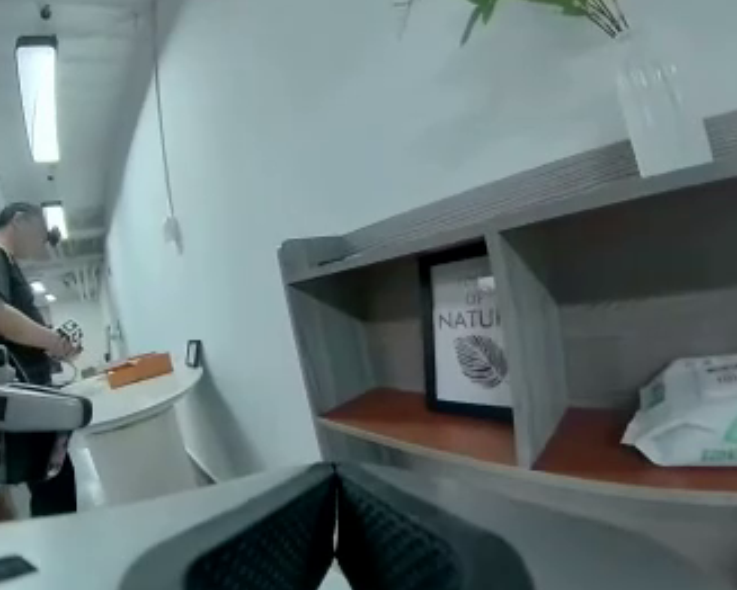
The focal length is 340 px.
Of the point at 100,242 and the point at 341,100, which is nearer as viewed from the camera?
the point at 341,100

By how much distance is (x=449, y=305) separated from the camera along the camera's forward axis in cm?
43.1

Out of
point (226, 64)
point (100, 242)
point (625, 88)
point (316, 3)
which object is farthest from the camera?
point (100, 242)

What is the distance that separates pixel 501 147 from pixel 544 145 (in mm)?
50

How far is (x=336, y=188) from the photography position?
0.575 metres

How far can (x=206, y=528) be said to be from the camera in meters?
0.058

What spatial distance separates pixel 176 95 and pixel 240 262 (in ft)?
2.725

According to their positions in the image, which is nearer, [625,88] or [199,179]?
[625,88]

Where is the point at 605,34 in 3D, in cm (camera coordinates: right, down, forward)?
(24.6, -26.0, 26.2)

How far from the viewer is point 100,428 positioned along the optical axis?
694 mm

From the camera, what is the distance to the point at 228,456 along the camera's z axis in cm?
129.9

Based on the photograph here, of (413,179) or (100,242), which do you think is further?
(100,242)

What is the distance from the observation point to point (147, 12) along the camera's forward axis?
1.288 meters

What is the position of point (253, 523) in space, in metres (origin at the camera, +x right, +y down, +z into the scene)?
(-0.024, 0.050, 0.063)

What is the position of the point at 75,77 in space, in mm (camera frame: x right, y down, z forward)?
(-1848, -1417, 1497)

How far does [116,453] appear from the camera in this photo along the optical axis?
28.97 inches

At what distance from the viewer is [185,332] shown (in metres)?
1.397

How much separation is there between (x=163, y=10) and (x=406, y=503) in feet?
6.590

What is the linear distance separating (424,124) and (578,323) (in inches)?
12.32

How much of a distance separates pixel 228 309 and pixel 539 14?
1.005 m

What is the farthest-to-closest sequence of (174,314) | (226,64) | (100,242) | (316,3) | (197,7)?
(100,242), (174,314), (197,7), (226,64), (316,3)

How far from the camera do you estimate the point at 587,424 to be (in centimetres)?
31.4

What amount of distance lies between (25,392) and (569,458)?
1.491 feet
